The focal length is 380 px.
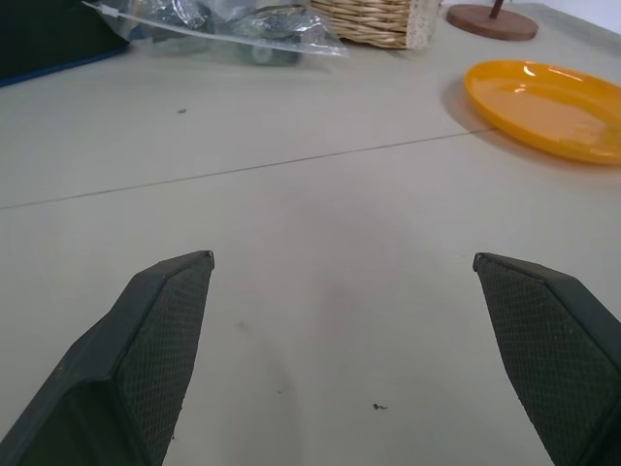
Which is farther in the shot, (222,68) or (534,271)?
(222,68)

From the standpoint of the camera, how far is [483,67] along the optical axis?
404mm

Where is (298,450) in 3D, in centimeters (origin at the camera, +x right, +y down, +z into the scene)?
(-0.4, 8.0, 13.9)

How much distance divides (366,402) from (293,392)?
29mm

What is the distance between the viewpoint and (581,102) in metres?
0.39

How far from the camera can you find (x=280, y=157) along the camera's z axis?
0.29 meters

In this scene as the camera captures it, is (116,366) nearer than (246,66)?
Yes

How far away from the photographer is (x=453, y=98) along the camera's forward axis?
0.39 m

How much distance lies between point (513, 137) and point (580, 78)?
0.14 metres

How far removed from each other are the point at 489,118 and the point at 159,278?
0.35 metres

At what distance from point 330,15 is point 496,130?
243 mm

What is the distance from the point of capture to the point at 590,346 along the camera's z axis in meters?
0.06

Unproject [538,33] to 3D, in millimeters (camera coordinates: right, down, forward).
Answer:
(350, -310, 581)

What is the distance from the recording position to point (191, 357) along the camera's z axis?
0.08 m

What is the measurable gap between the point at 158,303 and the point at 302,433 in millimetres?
101

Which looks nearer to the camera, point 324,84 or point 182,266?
point 182,266

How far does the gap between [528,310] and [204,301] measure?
74 millimetres

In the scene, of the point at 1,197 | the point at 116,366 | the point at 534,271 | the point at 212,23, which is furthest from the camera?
the point at 212,23

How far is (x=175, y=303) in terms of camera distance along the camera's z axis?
77 mm

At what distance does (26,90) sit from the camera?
34.8cm

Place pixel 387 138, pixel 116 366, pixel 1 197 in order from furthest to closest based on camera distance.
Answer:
pixel 387 138 → pixel 1 197 → pixel 116 366

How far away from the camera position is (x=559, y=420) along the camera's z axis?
6.8 centimetres

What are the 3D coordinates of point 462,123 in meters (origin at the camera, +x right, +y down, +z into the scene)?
(0.140, -0.102, 0.351)
